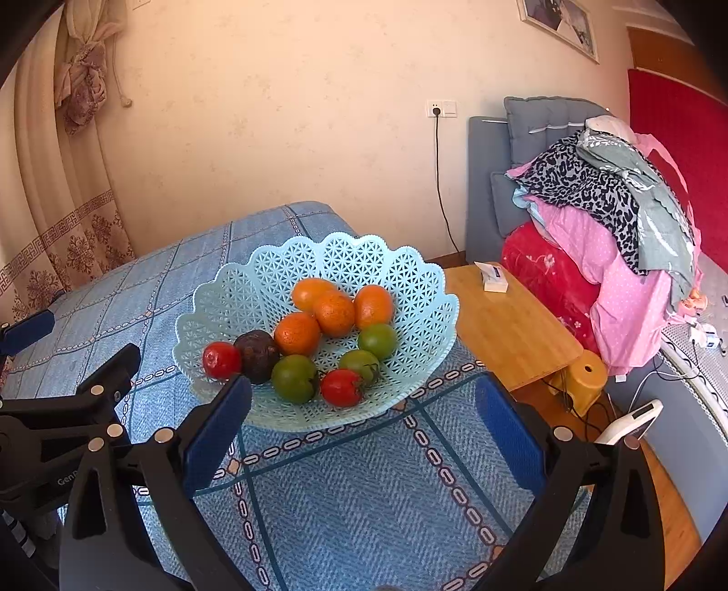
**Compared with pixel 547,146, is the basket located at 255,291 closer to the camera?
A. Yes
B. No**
A

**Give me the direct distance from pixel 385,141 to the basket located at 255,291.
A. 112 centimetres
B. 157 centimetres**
A

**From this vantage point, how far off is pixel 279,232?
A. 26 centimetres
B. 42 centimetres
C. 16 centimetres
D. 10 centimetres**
B

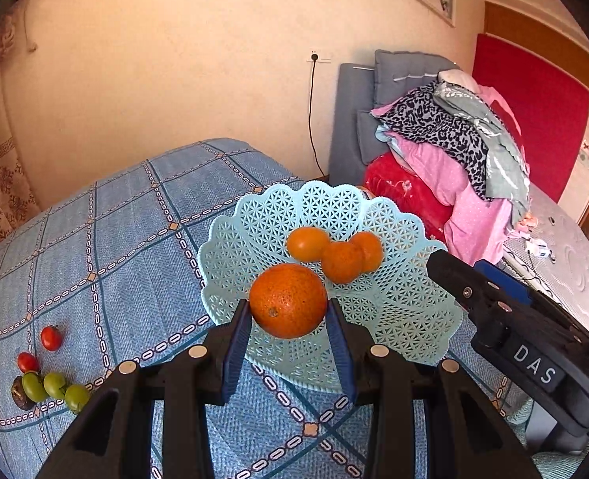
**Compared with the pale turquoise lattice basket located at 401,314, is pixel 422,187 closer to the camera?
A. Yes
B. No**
B

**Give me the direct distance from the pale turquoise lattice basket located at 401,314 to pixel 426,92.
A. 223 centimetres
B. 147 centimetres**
B

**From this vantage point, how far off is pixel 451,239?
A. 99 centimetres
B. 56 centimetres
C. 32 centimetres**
A

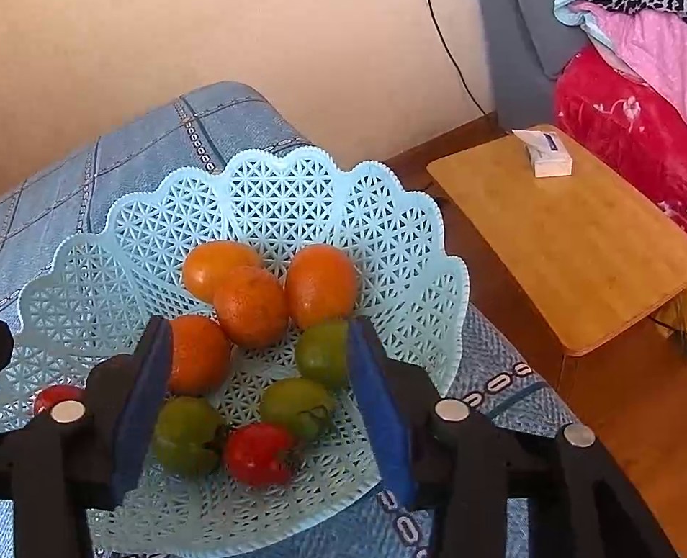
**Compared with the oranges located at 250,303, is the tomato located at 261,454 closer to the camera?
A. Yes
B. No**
A

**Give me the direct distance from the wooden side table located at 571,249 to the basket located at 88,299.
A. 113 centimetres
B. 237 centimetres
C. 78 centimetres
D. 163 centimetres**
C

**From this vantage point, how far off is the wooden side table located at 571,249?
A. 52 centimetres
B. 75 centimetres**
B

